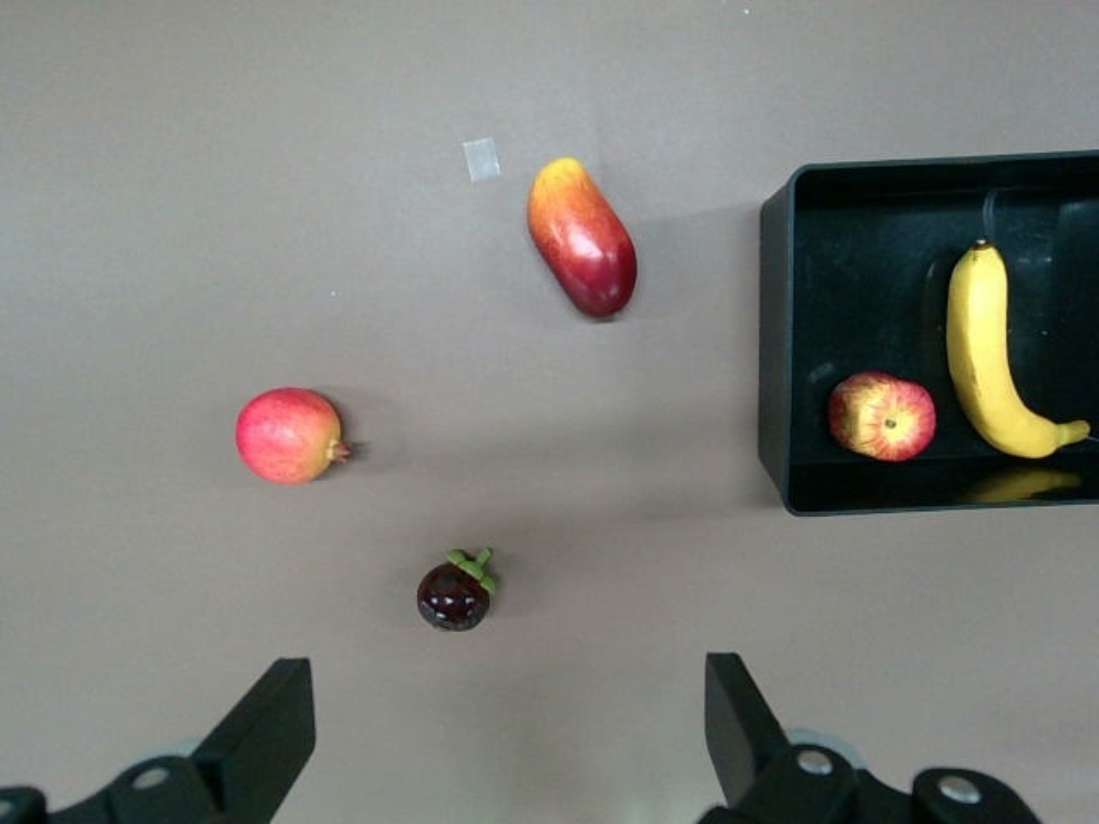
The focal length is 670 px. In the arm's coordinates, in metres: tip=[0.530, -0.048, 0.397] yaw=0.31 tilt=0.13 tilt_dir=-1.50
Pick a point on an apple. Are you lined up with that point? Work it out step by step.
Apple: at (885, 418)
Going straight down, the gripper lands at: (556, 392)
Gap right in the picture ≈ 0.247 m
Gap up in the picture ≈ -0.012 m
Picture right, in the arm's axes = (cos(yaw), sin(yaw)) = (cos(0.31), sin(0.31)) = (0.952, 0.305)
Picture up, in the arm's axes = (-sin(yaw), cos(yaw)) = (-0.305, 0.952)
Move = gap right × picture right + gap up × picture up = 0.247 × (0.952, 0.305) + (-0.012) × (-0.305, 0.952) = (0.239, 0.064) m
Target = tip + move = (0.530, -0.048) + (0.239, 0.064) = (0.769, 0.016) m
Distance to move = √(0.239² + 0.064²) = 0.247 m
Lined up (within 0.02 m)? 0.247 ≥ 0.02, so no
